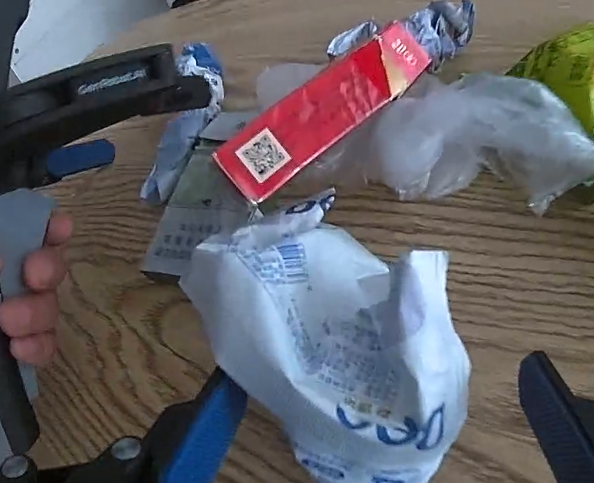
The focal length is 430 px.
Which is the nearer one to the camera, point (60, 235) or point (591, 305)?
point (591, 305)

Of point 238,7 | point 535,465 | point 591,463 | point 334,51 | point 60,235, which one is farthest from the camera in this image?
point 238,7

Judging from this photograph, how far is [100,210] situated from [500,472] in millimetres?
270

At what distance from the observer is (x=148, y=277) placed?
0.671ft

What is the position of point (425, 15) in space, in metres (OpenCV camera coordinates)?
(0.065, -0.126, 0.203)

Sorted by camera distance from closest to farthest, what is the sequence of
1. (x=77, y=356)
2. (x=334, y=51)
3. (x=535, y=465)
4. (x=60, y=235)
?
(x=535, y=465) < (x=60, y=235) < (x=77, y=356) < (x=334, y=51)

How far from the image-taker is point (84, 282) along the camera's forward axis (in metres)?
0.232

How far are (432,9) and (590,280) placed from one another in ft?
0.570

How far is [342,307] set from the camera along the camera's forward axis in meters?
0.105

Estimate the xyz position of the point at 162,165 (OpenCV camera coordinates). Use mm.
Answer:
(-80, -44, 239)

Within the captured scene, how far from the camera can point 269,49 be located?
0.310m

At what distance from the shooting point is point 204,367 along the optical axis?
17.0 centimetres

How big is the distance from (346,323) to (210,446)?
46 mm

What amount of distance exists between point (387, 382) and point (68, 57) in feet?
4.913

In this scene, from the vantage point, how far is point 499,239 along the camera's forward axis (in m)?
0.154

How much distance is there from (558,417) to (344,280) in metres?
0.063

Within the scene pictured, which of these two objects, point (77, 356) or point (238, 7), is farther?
point (238, 7)

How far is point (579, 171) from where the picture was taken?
112mm

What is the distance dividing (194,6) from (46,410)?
46.1 cm

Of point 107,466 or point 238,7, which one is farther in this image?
point 238,7

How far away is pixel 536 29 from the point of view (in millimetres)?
223

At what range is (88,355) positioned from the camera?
19.9 cm

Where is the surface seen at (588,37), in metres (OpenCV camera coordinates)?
(0.118, -0.090, 0.133)
